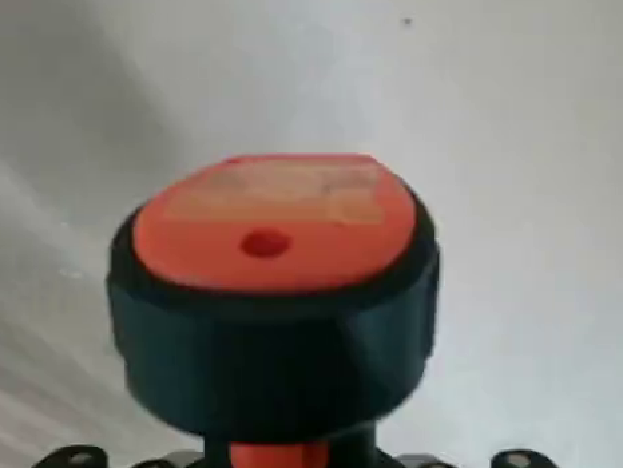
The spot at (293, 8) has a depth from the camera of 0.231 m.
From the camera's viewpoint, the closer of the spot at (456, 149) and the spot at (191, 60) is the spot at (191, 60).
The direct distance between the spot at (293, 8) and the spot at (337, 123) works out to 0.062 m.
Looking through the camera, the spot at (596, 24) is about 0.268 m away.
